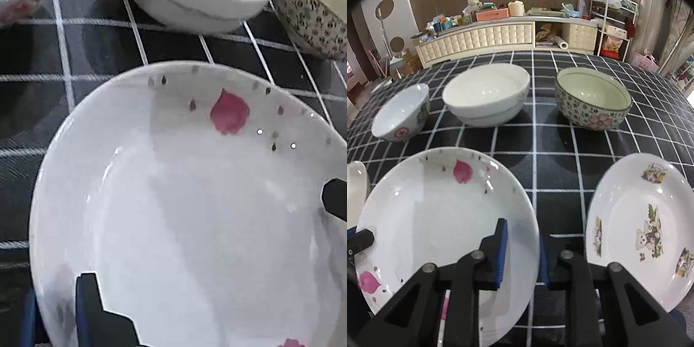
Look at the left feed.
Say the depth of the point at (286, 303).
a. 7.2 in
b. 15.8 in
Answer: a.
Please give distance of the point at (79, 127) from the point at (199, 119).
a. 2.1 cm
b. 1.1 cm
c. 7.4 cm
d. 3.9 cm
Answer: c.
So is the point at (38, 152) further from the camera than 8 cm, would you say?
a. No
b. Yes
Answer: b.
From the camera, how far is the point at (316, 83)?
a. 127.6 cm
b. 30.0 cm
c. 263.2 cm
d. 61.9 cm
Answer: b.
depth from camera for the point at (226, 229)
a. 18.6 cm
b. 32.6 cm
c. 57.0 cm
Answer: a.
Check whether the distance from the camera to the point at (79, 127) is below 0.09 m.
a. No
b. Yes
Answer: a.
